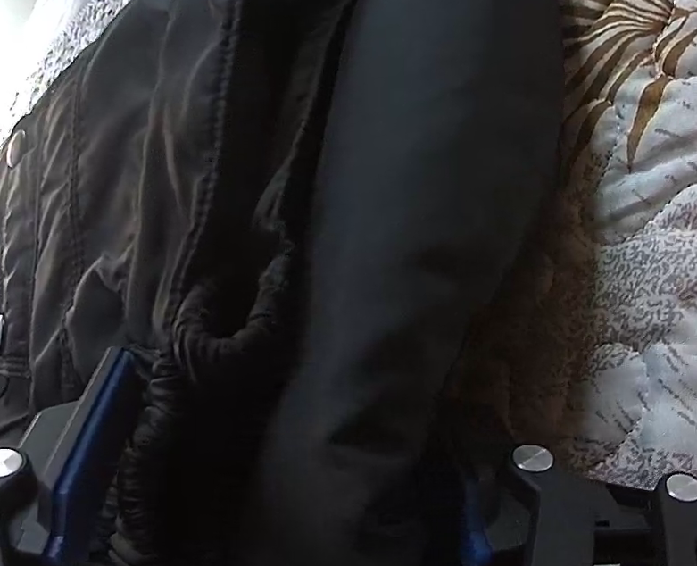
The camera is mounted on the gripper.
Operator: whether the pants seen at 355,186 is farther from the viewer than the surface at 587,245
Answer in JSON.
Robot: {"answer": false}
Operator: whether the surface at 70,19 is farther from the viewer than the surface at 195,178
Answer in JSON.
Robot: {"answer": true}
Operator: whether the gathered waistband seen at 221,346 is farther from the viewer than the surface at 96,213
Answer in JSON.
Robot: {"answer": false}
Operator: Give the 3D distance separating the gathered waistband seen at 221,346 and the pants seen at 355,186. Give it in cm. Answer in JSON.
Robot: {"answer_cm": 3.5}
